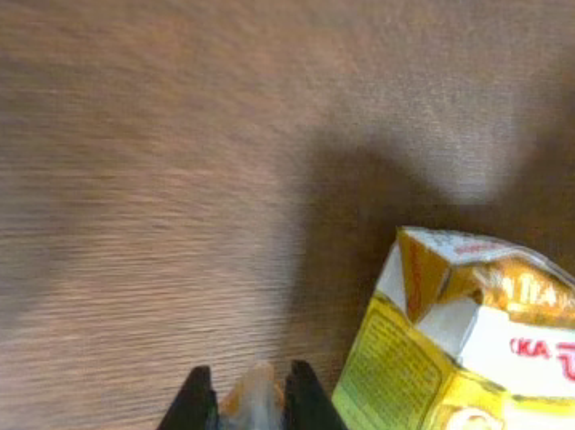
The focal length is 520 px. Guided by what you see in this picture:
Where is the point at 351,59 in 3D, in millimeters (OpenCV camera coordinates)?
(18, -45, 152)

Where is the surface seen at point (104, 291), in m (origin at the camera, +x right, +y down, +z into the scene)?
(-0.055, 0.023, 0.152)

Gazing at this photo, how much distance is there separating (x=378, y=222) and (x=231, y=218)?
48 millimetres

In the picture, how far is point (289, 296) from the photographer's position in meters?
0.168

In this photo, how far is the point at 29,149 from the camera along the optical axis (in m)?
0.137

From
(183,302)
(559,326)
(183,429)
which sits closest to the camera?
(183,429)

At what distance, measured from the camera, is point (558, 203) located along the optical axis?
0.604 ft

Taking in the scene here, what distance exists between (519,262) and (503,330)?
20 millimetres

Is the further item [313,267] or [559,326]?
[313,267]

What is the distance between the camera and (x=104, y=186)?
144mm

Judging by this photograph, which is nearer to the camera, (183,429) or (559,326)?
(183,429)

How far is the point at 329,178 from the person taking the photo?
0.526ft

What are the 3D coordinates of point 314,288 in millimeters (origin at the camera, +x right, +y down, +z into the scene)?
(8, 24, 169)

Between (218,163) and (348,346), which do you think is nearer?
(218,163)

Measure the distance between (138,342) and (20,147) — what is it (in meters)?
0.068

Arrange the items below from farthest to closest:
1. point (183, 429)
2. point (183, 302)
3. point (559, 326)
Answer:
point (183, 302), point (559, 326), point (183, 429)

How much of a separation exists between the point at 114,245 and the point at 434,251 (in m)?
0.091

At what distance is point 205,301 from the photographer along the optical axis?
0.529 feet

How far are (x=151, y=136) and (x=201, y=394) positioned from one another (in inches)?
3.32

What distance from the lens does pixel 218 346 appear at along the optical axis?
167 millimetres

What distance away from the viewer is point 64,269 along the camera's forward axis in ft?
0.484

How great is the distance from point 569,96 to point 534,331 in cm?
8.4

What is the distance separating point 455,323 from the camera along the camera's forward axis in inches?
5.33
